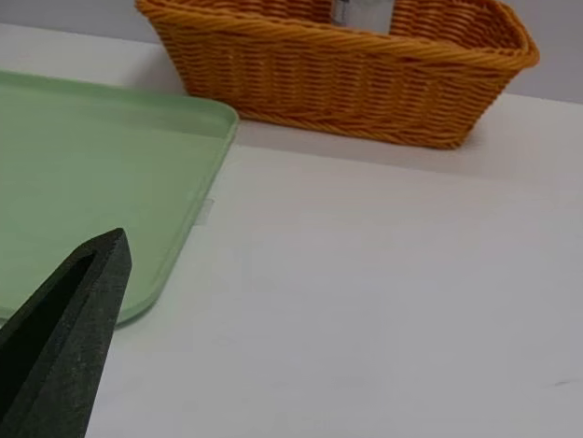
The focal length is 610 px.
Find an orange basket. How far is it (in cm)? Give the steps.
Position in the image: (402, 86)
Edge pixels: (156, 29), (511, 78)
Span in pixels = √((511 - 156)² + (78 - 29)²) = 358 px
True span ≈ 25.6 cm
Depth = focal length × true span / span in pixels = 610 × 25.6 / 358 = 43.6 cm
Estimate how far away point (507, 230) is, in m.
0.398
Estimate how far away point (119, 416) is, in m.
0.245
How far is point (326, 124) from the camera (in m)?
0.481
